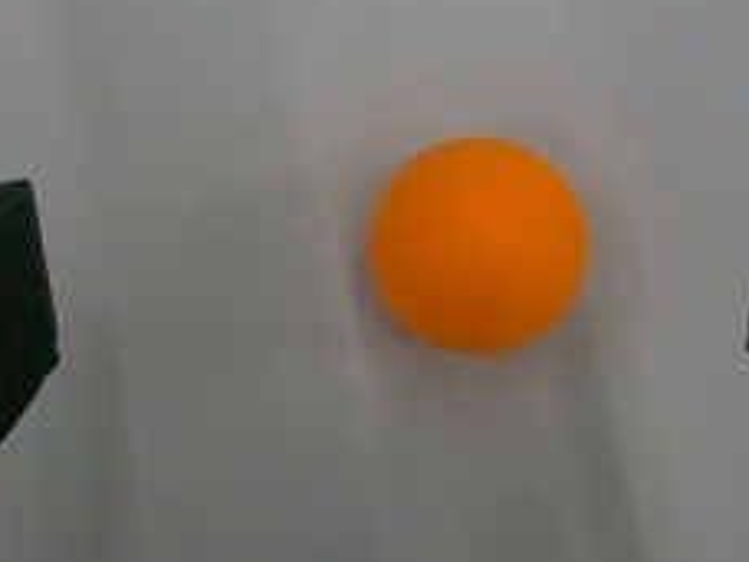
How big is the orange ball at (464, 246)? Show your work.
Real size ≈ 3.9 cm
Edge pixels: (366, 246), (586, 246)
Size in pixels = 586 - 366 = 220 px
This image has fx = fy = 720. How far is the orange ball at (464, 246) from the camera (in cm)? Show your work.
Distance = focal length × real size / size in pixels = 720 × 3.9 / 220 = 12.8 cm
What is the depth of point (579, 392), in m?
0.145
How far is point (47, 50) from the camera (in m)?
0.164
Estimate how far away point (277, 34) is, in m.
0.161
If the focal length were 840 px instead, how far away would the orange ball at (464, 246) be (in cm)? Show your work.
Distance = focal length × real size / size in pixels = 840 × 3.9 / 220 = 14.9 cm
